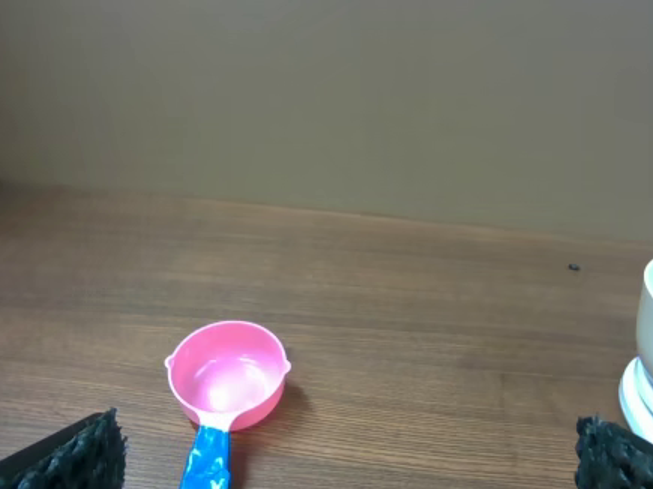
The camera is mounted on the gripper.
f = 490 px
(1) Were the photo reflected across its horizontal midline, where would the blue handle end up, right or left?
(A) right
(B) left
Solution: (B)
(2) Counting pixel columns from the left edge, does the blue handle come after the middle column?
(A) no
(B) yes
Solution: (A)
